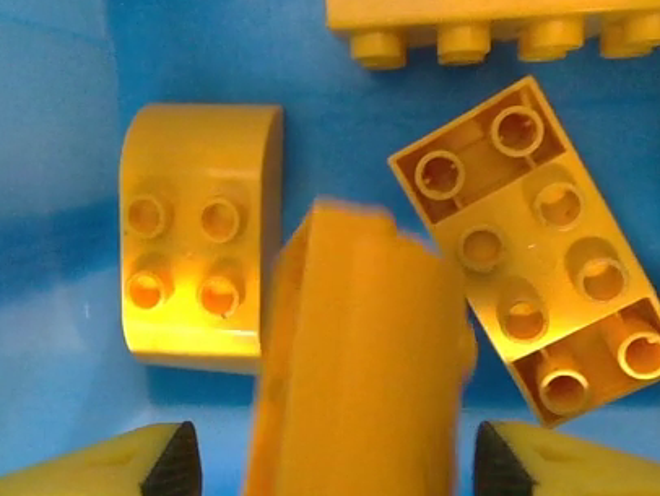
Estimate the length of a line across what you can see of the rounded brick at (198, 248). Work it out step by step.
Physical size ≈ 5.8 cm
Edge pixels: (196, 367), (202, 104)
Size in the image = √((202 - 196)² + (367 - 104)²) = 263 px
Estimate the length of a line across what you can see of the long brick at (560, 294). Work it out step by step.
Physical size ≈ 6.3 cm
Edge pixels: (460, 117), (619, 397)
Size in the image = √((619 - 460)² + (397 - 117)²) = 322 px
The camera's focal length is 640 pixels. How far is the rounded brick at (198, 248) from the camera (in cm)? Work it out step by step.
Depth = focal length × physical size / size in the image = 640 × 5.8 / 263 = 14.1 cm
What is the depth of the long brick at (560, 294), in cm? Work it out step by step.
Depth = focal length × physical size / size in the image = 640 × 6.3 / 322 = 12.5 cm
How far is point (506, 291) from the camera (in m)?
0.124
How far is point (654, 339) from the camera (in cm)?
11.9
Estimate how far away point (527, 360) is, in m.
0.126
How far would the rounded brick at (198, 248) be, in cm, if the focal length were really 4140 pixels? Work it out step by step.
Depth = focal length × physical size / size in the image = 4140 × 5.8 / 263 = 91.3 cm
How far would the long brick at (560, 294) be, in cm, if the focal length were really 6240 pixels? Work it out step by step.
Depth = focal length × physical size / size in the image = 6240 × 6.3 / 322 = 122.1 cm
